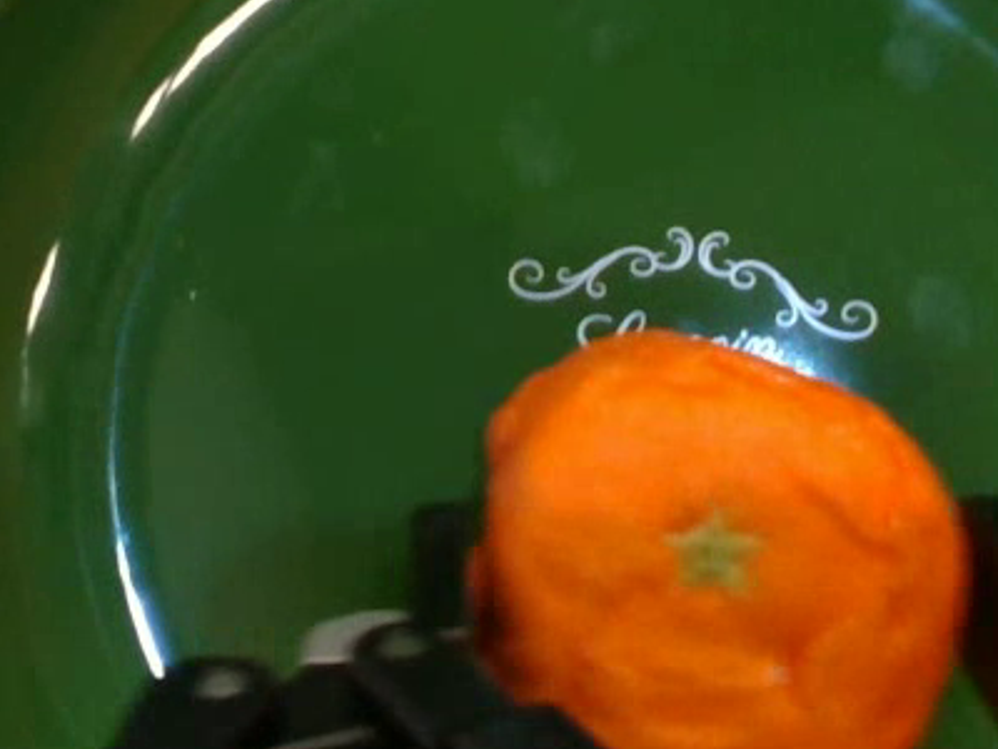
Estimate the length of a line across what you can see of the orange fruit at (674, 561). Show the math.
True span: about 5.8 cm
Edges: (488, 496), (952, 659)
Span in pixels = sqrt((952 - 488)^2 + (659 - 496)^2) = 492 px
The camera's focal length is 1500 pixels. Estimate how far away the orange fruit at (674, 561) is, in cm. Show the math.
Distance from the camera = focal length * true span / span in pixels = 1500 * 5.8 / 492 = 17.7 cm
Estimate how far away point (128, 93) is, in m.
0.232
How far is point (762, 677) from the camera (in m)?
0.174
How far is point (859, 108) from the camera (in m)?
0.229
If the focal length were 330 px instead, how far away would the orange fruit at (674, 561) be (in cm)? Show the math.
Distance from the camera = focal length * true span / span in pixels = 330 * 5.8 / 492 = 3.9 cm
